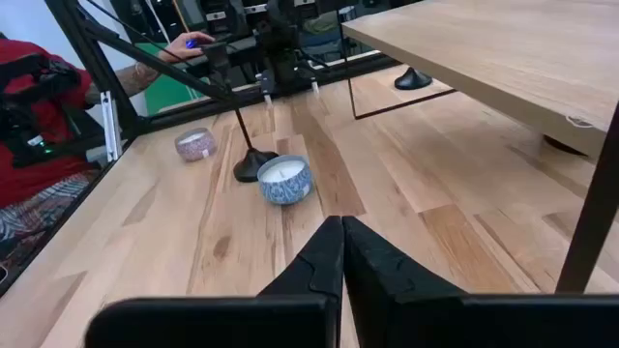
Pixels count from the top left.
For the fingers to line up with the white candle at (286, 168), the hand should shift 45 millimeters to the left.
Projected onto the approach axis, the distance from the fingertips to the white candle at (286, 168) comes to 254 millimeters.
